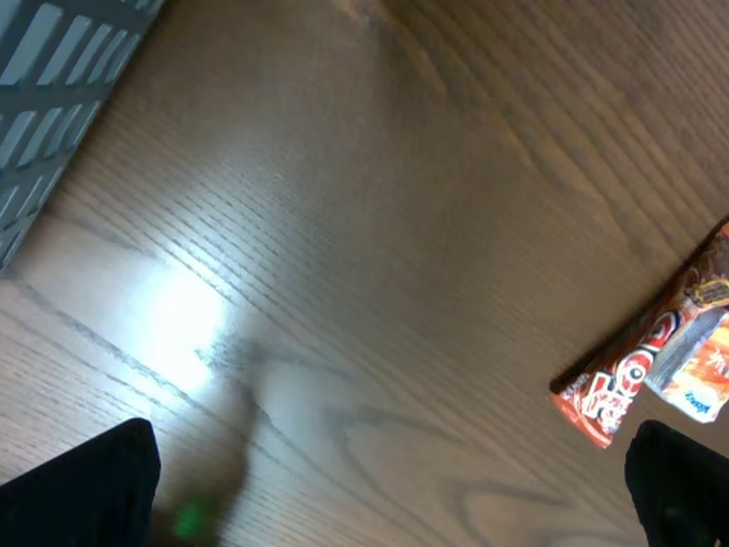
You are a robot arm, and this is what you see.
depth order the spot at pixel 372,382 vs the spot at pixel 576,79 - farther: spot at pixel 372,382
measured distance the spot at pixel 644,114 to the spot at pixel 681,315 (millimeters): 134
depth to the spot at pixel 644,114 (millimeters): 302
